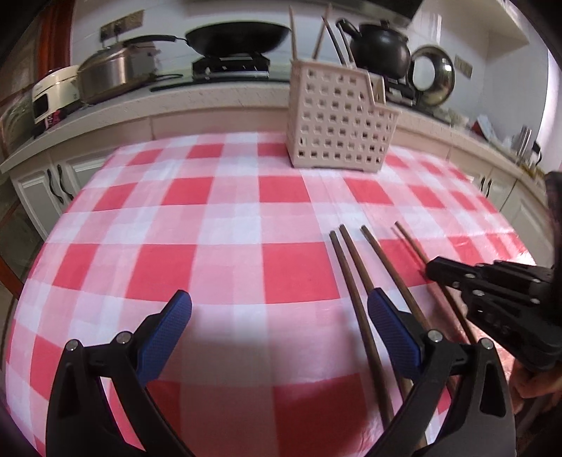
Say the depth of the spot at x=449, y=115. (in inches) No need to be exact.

Maybe 26 inches.

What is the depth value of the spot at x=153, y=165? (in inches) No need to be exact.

Roughly 11 inches from the viewpoint.

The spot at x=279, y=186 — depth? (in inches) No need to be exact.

10 inches or so.

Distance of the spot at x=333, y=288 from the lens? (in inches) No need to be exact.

6 inches, roughly.

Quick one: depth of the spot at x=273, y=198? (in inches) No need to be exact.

9 inches, roughly.

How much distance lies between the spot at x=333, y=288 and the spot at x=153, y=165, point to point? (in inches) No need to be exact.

About 12 inches apart.

